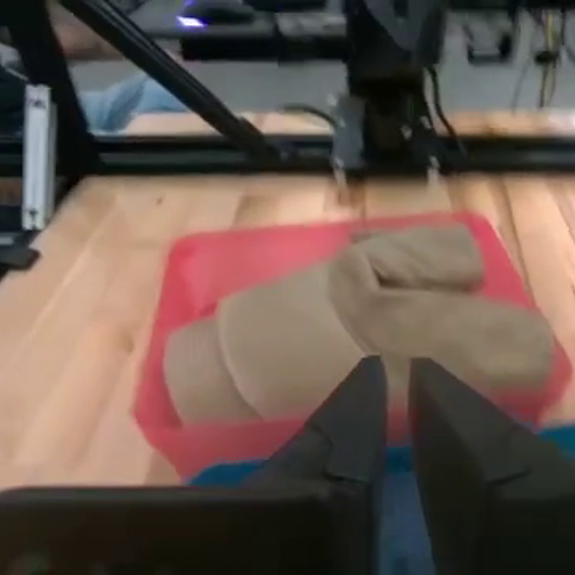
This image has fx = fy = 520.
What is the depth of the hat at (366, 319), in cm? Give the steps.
Real span ≈ 22.2 cm
Endpoints: (168, 343), (509, 303)
Span in pixels = √((509 − 168)² + (343 − 303)²) = 343 px
Distance = focal length × real span ÷ span in pixels = 520 × 22.2 ÷ 343 = 33.7 cm
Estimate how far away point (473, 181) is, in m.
0.598
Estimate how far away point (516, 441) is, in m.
0.068
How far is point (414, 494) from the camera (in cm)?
26.3
